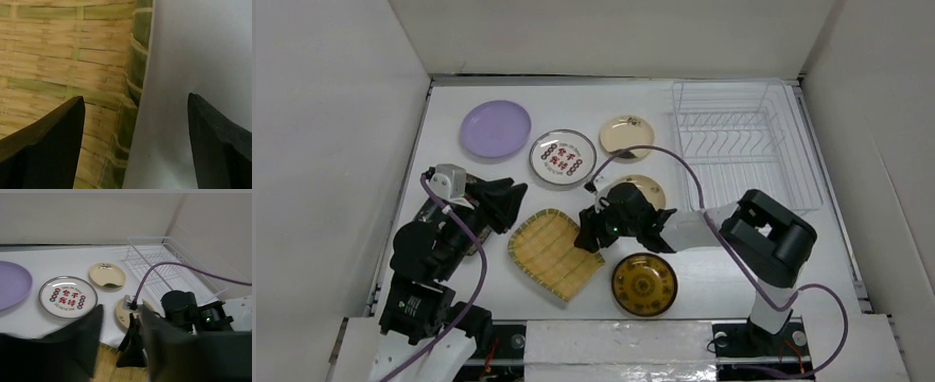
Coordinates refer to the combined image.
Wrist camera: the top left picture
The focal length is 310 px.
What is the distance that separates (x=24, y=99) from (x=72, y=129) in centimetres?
8.3

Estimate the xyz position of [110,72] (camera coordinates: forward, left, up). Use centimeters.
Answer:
(16.3, 0.8, 1.2)

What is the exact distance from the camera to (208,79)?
0.152 metres

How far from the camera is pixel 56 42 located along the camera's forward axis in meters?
0.187

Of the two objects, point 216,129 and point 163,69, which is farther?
point 163,69

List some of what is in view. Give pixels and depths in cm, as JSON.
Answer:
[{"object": "yellow woven-look square plate", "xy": [29, 14], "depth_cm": 19.4}]

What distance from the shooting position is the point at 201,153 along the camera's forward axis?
0.387ft

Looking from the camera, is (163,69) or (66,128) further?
(163,69)

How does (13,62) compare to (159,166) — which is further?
(13,62)

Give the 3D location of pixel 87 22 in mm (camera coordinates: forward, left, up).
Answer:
(173, 22, 41)

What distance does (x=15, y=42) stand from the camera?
200 mm

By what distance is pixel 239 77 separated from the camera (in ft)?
0.473

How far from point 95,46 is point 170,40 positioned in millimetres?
41

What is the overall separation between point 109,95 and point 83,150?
33mm

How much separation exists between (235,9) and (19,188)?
0.391 ft

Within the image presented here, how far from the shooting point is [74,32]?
17.9 cm

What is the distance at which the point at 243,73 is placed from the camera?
0.143 metres

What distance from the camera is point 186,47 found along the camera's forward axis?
0.512 feet
